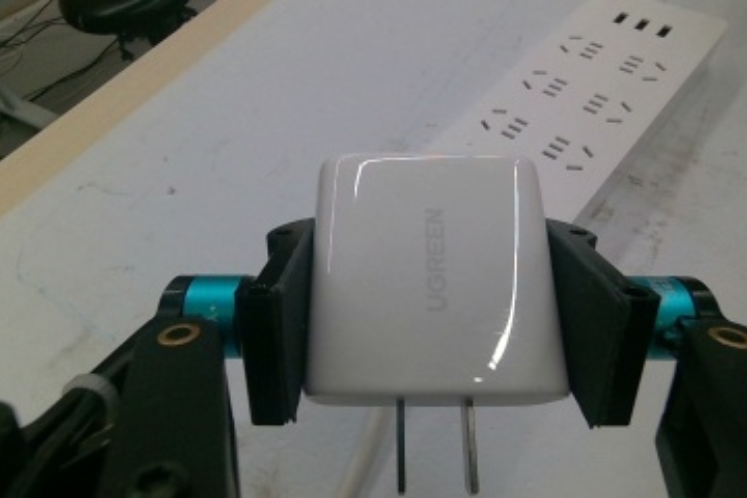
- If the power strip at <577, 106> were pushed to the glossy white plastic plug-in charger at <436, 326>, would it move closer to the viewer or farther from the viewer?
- Closer.
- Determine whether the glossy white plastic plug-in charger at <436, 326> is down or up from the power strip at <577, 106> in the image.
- Down.
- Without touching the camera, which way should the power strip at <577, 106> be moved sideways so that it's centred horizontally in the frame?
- Left.
